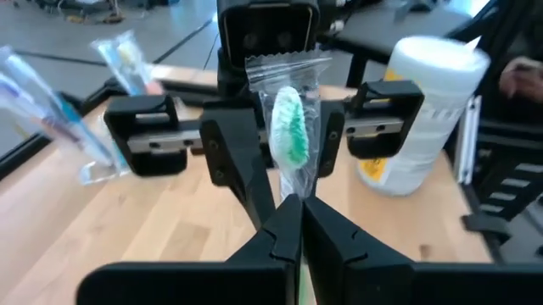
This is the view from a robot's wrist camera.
The green bristles at x=294, y=136 sits 3 centimetres from the gripper's fingertips.
